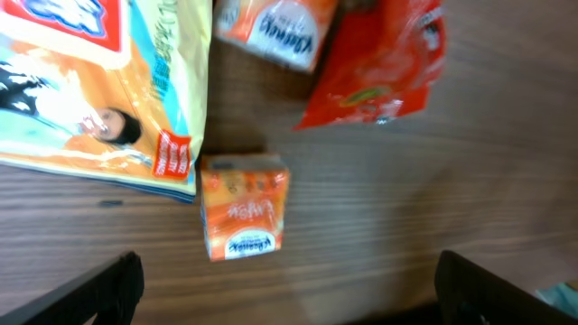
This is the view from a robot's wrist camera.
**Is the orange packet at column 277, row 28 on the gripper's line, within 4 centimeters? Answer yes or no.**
No

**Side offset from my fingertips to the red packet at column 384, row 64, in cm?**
right: 5

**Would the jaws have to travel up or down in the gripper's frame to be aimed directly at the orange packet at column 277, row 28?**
up

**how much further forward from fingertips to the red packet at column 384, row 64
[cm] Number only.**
9

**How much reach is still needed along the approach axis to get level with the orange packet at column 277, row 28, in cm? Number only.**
8

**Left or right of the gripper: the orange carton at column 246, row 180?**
left

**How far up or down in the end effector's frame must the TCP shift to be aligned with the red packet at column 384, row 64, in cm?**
up: 5

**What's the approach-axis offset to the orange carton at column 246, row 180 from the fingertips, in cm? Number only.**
8

